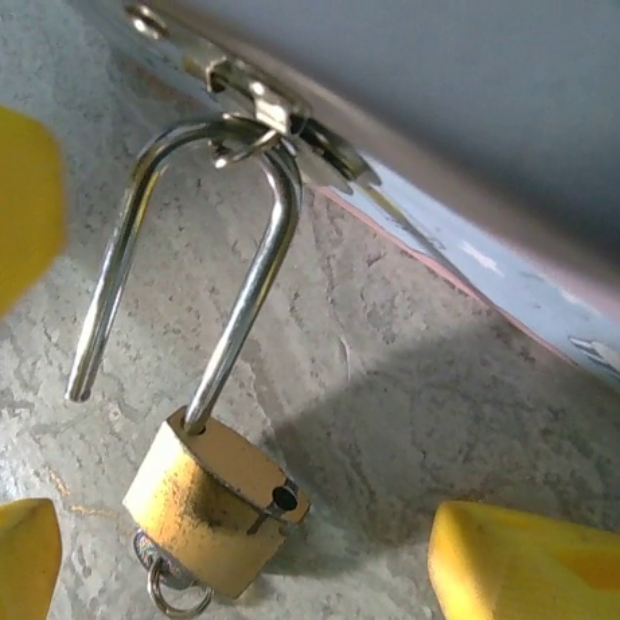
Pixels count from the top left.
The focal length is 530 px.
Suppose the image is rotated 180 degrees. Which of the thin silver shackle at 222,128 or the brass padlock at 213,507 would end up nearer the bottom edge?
the thin silver shackle
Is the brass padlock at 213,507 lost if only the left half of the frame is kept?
no
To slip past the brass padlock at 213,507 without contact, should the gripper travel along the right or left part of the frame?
right
